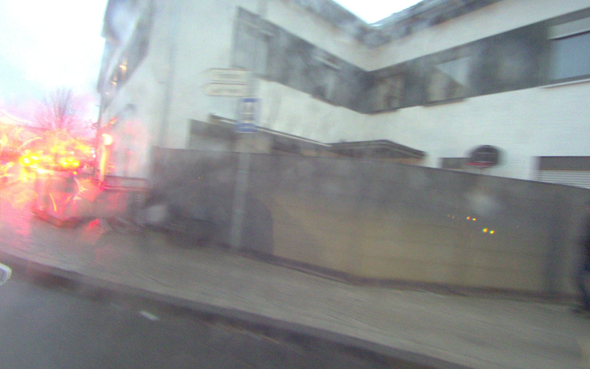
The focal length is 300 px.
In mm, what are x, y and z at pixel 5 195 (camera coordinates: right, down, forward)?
(-12047, 114, 12573)

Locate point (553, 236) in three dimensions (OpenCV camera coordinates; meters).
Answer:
(4.47, 0.73, 5.26)

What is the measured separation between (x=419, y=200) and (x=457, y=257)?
1.15m

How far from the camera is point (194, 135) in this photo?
8.28m

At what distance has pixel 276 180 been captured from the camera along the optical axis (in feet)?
18.7

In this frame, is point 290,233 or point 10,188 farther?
point 10,188

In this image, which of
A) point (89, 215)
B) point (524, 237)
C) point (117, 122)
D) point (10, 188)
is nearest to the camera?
point (524, 237)

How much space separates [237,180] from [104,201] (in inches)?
130

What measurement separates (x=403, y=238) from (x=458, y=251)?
39.1 inches

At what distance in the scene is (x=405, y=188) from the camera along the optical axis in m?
4.96

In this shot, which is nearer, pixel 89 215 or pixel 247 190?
pixel 247 190

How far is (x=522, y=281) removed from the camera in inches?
206

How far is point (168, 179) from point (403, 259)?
551cm

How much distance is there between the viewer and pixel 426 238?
5.03 meters

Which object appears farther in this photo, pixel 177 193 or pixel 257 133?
pixel 177 193

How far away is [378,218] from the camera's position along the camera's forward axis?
16.1ft

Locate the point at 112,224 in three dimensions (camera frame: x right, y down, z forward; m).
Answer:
(-4.38, 0.72, 7.19)

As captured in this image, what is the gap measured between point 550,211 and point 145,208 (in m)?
8.39

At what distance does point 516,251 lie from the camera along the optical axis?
521cm

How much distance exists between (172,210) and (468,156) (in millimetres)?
8299

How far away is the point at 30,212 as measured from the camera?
867 centimetres

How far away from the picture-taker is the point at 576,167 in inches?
280

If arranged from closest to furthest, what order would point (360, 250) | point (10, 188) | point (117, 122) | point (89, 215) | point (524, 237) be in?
1. point (360, 250)
2. point (524, 237)
3. point (89, 215)
4. point (117, 122)
5. point (10, 188)
